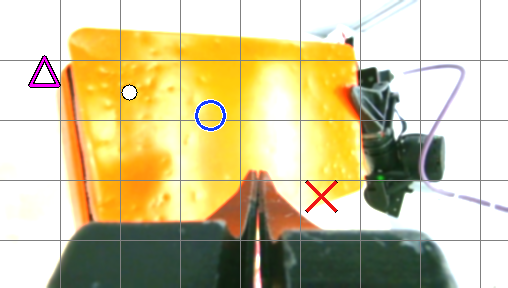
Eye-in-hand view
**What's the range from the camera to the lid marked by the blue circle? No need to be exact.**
231 mm

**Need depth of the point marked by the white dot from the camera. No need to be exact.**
200 mm

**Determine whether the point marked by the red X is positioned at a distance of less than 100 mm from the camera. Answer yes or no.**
No

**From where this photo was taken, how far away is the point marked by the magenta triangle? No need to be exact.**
299 mm

